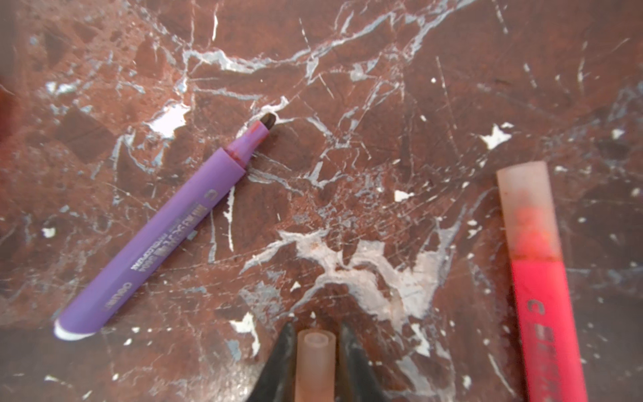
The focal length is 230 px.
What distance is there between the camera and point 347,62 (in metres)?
0.112

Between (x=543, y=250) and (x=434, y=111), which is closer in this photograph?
(x=543, y=250)

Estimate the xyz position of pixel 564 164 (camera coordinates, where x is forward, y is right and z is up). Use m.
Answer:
(0.100, 0.111, 0.016)

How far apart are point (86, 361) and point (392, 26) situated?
8.20 inches

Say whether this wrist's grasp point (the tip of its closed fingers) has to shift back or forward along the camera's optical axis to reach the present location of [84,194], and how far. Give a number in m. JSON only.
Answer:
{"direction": "forward", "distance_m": 0.019}

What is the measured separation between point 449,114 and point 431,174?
0.029m

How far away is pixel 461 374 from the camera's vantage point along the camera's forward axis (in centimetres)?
9.3

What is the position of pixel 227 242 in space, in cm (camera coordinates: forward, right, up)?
(10.5, -4.0, -1.7)

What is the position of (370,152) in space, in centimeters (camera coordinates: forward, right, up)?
(10.6, 2.7, 2.2)

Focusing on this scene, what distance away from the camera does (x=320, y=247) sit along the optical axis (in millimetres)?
103

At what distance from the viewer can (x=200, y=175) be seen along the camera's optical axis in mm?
96

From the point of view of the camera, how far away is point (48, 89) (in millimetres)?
121

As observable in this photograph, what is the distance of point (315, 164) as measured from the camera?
10.7cm

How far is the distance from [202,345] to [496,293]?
0.129 m

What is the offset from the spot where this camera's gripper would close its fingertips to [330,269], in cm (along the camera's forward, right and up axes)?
(0.7, 0.9, 2.3)

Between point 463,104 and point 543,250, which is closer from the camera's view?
point 543,250

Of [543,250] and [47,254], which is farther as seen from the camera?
[47,254]

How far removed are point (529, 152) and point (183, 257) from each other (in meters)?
0.165

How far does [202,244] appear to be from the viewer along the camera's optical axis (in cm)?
10.6

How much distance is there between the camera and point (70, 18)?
0.126 m

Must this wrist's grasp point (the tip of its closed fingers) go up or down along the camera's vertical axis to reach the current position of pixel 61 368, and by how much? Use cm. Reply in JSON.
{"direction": "down", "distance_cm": 2.1}

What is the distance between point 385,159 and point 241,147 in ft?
0.215

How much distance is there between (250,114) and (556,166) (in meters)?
0.142

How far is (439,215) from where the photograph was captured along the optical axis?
3.96 inches

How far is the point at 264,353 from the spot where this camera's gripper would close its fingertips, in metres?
0.023
